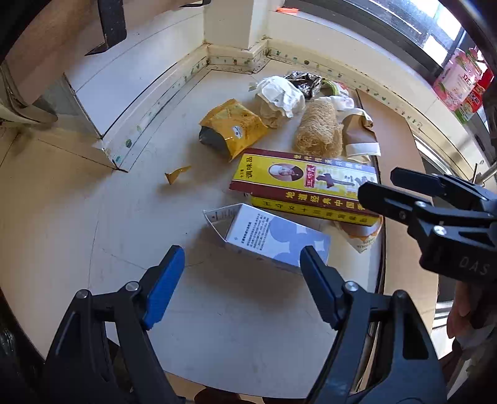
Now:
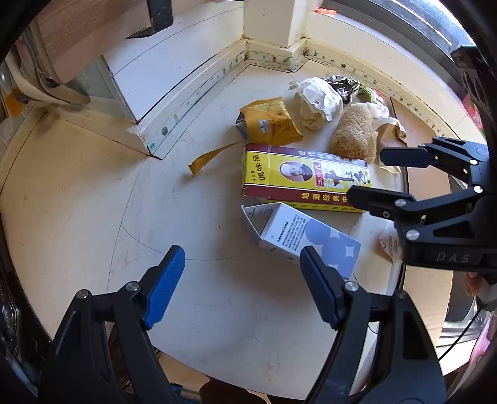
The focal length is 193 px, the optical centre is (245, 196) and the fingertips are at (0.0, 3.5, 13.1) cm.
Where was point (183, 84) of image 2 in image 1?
[144, 95]
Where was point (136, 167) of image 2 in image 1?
[104, 181]
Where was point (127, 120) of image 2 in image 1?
[92, 135]
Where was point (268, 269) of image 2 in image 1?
[238, 271]
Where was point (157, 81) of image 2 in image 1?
[117, 94]
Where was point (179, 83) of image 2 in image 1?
[140, 94]
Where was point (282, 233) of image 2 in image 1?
[246, 234]
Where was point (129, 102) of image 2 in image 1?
[91, 118]
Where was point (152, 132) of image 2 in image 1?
[117, 146]
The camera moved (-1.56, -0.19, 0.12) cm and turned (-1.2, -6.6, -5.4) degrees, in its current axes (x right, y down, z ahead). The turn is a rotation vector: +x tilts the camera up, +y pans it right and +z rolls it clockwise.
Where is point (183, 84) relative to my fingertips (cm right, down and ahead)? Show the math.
In image 1: (144, 95)
Lens distortion: too large to triangulate
Estimated depth ≈ 23.0 cm
Right of the camera ≈ -8.9 cm
Down from the camera ≈ -16.1 cm
From the fingertips = (right, down, depth) − fingertips = (-8.9, -16.1, 23.0) − (0.0, 3.5, 13.1) = (-8.9, -19.6, 9.9) cm
Between the fingers? no
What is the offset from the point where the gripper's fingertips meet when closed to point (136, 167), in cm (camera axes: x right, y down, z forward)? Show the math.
In image 1: (104, 181)
Lens distortion: too large to triangulate
Estimated depth ≈ 22.0 cm
Right of the camera ≈ -14.2 cm
Down from the camera ≈ -3.8 cm
From the fingertips = (right, down, depth) − fingertips = (-14.2, -3.8, 22.0) − (0.0, 3.5, 13.1) = (-14.2, -7.3, 8.9) cm
Between the fingers? no
